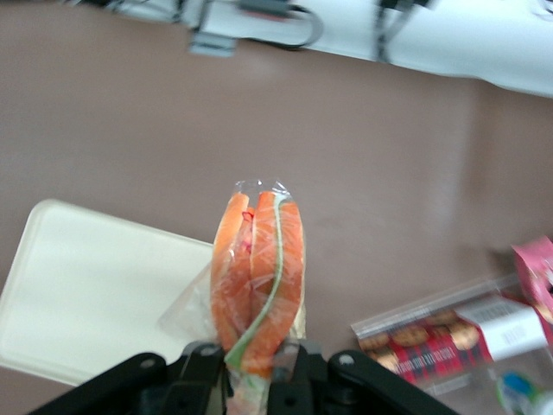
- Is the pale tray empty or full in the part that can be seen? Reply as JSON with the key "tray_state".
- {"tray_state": "empty"}
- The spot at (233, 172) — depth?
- 559 mm
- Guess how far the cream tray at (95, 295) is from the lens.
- 538 mm
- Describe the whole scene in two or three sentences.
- A black gripper is at the bottom of the view, with an orange item in clear plastic wrapping between its fingers, above a brownish surface. A pale, rounded-corner tray lies on the left, and a clear-windowed package of cookies with a red plaid label is on the right beside a pink package. Some dark cables and a grey piece of hardware are along the white area at the top.
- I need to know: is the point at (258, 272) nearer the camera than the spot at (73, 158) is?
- yes
